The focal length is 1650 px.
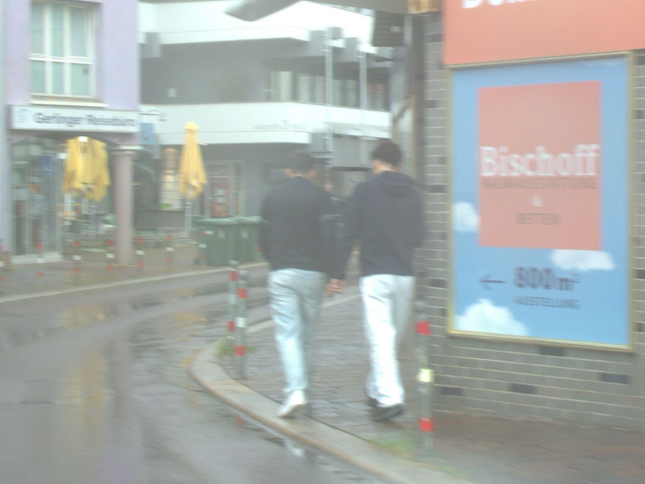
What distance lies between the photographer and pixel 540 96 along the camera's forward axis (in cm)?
1069

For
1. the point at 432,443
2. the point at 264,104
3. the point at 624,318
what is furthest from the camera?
the point at 264,104

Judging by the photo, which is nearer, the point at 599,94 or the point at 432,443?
the point at 432,443

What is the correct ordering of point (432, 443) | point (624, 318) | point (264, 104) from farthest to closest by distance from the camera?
point (264, 104), point (624, 318), point (432, 443)

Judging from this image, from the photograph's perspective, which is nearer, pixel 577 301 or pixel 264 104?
pixel 577 301

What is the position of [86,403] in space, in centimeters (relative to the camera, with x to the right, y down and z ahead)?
(-175, 119, 1230)

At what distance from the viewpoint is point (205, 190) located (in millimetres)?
48641

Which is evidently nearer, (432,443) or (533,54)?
(432,443)

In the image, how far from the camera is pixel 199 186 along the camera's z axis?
48.7 m

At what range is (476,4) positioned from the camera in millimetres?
11074

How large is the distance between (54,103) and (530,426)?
82.3 feet

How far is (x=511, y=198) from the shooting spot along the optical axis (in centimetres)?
1096

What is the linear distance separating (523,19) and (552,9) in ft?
0.92

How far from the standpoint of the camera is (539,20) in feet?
35.0

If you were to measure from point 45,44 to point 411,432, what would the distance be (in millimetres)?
26351

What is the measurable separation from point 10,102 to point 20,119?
0.75 metres

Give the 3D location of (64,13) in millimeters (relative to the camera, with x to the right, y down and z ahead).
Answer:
(-5513, -4851, 35295)

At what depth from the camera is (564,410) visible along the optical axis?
34.9ft

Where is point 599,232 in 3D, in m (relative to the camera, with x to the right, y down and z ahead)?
(1.74, -0.06, 10.37)

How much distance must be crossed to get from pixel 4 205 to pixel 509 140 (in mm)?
23562

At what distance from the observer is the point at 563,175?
10604mm

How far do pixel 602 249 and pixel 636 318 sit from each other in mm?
496

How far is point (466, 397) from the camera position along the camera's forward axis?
1130 cm
